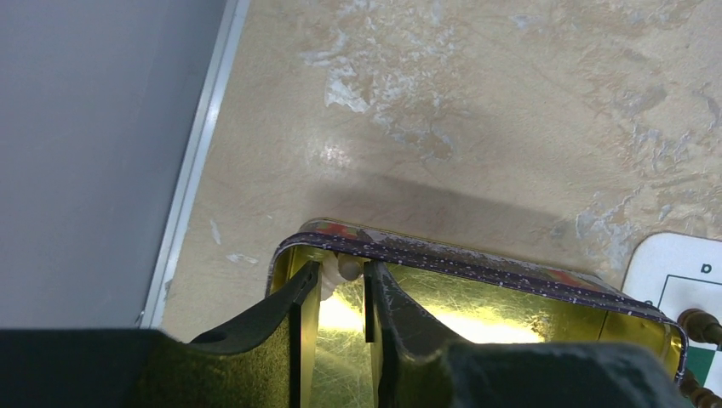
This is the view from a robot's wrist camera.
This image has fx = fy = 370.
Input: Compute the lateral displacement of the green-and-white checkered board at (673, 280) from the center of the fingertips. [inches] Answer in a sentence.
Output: In the left-right direction, the green-and-white checkered board at (673, 280) is displaced from the claw by 6.7 inches right.
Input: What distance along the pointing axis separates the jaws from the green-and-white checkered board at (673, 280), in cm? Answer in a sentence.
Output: The approach-axis offset between the TCP and the green-and-white checkered board at (673, 280) is 1.9 centimeters.
